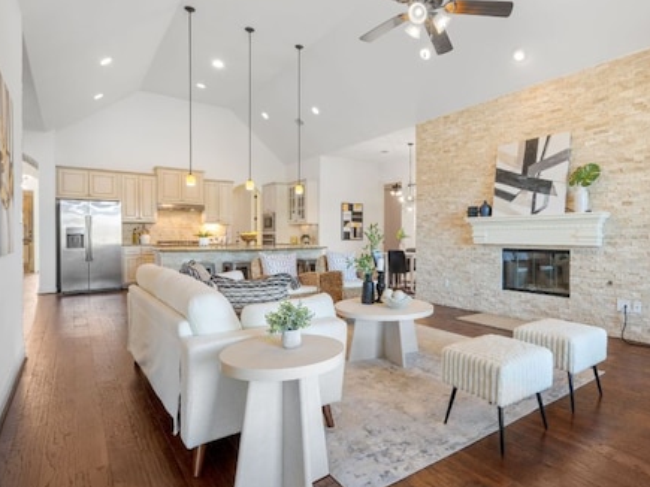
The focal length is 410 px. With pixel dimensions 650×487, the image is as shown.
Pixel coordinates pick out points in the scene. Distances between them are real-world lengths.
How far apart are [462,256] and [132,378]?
4486 mm

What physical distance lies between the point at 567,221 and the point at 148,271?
14.3 feet

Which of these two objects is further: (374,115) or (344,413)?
(374,115)

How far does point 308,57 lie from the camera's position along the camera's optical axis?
6727 mm

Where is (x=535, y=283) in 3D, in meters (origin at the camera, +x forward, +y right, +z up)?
(5.15, 2.83, -0.53)

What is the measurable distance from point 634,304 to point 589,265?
63 cm

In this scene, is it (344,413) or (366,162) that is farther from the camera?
(366,162)

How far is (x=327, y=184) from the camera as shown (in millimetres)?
9497

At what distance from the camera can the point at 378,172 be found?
407 inches

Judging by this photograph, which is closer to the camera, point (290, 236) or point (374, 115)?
point (374, 115)

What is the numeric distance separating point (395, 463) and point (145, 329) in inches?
77.2

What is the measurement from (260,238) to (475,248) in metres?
6.20

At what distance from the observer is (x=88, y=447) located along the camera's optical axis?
2444 mm

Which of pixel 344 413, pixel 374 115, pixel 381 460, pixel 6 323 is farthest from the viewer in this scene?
pixel 374 115

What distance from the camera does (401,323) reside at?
3.60m

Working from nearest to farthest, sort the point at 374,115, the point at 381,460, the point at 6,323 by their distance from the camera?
the point at 381,460 < the point at 6,323 < the point at 374,115

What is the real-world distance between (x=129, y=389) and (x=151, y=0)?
366 cm

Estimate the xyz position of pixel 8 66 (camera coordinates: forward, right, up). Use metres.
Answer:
(3.27, -2.23, 1.27)

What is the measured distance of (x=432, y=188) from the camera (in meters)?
6.48

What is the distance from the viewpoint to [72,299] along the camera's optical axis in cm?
771

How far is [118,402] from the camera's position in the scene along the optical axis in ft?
10.0

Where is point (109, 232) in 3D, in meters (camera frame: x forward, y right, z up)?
(8.50, -4.05, 0.21)

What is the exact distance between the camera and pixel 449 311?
5.85m
